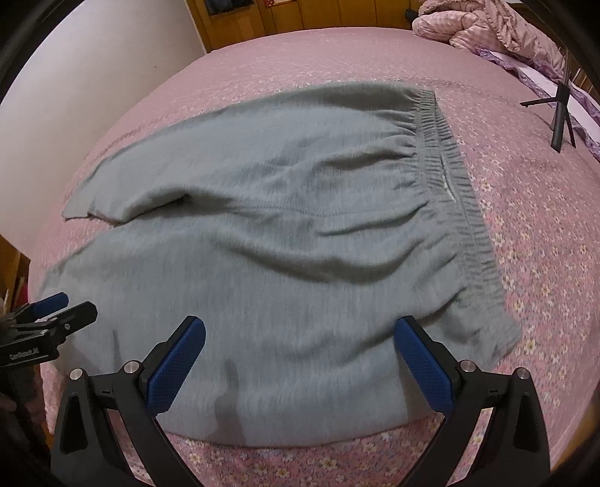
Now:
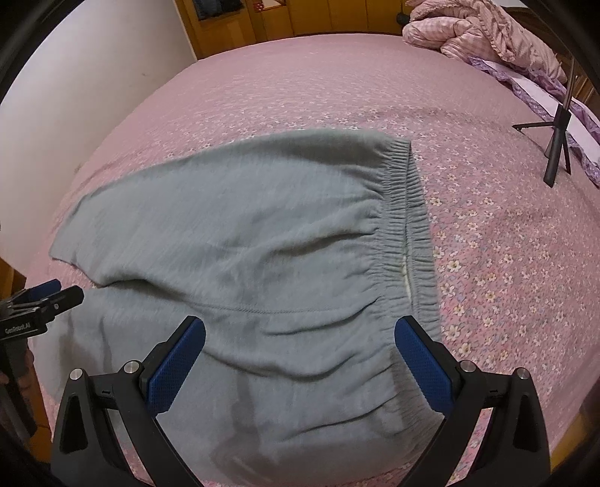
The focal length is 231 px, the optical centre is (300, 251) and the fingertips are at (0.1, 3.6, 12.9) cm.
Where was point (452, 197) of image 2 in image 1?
[474, 141]
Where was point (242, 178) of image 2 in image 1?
[283, 118]
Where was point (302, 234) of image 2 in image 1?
[350, 151]
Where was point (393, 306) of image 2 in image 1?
[443, 207]
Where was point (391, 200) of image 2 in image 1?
[424, 134]
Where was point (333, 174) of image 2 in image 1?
[369, 116]
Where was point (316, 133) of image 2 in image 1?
[351, 84]
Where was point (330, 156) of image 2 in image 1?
[364, 103]
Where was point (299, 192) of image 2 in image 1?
[340, 126]
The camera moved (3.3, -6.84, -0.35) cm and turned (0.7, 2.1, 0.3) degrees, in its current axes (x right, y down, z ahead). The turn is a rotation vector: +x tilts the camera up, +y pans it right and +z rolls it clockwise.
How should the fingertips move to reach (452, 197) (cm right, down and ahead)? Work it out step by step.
Same point in image 1: (474, 141)
Lens distortion: too large to triangulate
Estimated depth ≈ 20.6 cm
Right of the camera ≈ 16.5 cm
Down from the camera ≈ -5.8 cm
Offset = (right, down, depth) - fingertips = (16.5, -5.8, 20.6) - (0.1, 3.6, 12.9) = (16.4, -9.4, 7.7) cm
Would closing now pinch that exact spot? no
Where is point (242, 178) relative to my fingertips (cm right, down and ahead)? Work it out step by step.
Same point in image 1: (283, 118)
Lens distortion: too large to triangulate
Estimated depth ≈ 23.1 cm
Right of the camera ≈ -6.1 cm
Down from the camera ≈ -7.7 cm
Offset = (right, down, depth) - fingertips = (-6.1, -7.7, 23.1) - (0.1, 3.6, 12.9) = (-6.2, -11.3, 10.2) cm
Would closing now pinch that exact spot? no
